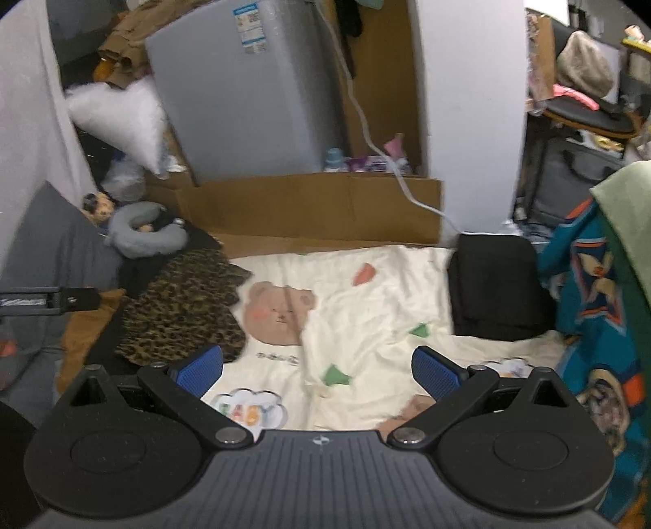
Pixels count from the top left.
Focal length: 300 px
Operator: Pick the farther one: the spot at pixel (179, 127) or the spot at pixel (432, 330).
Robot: spot at pixel (179, 127)
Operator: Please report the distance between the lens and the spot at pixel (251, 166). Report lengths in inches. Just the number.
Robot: 34.9
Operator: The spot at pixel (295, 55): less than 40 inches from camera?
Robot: yes
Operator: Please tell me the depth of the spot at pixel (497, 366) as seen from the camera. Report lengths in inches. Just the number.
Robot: 21.9
